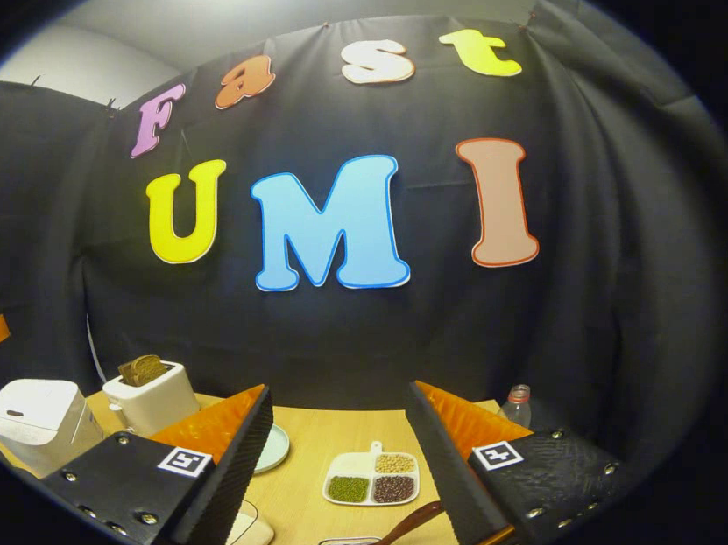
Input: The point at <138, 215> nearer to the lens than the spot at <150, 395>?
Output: No.
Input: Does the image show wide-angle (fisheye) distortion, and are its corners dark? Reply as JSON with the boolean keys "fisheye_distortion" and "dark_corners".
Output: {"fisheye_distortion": true, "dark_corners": true}
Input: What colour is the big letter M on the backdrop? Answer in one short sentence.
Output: The letter M is light blue with a darker blue outline.
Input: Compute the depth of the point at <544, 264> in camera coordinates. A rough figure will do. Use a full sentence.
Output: The scene depth at the point at <544, 264> is 496 mm.
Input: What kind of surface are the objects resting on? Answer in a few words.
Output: A light wooden tabletop
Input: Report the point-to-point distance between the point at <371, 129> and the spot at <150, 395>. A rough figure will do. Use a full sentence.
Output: The point at <371, 129> and the spot at <150, 395> are 797 mm apart.
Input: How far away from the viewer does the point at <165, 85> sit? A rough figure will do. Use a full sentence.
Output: The distance between the lens and the point at <165, 85> is 617 mm.
